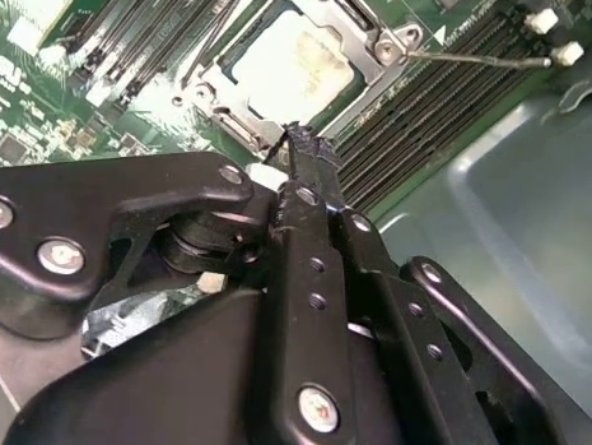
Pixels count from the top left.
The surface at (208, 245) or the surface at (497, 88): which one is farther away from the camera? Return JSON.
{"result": "surface at (497, 88)"}

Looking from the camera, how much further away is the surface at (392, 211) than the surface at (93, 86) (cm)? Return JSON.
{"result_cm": 6.0}

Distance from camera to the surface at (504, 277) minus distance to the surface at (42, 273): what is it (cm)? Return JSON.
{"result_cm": 13.1}

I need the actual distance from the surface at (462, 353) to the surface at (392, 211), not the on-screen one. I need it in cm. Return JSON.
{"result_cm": 16.3}

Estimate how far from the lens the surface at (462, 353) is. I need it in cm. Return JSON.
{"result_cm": 10.8}

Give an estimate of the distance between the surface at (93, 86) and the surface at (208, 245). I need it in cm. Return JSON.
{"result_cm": 13.4}

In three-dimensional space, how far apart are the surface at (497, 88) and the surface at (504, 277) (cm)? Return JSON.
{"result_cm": 9.3}

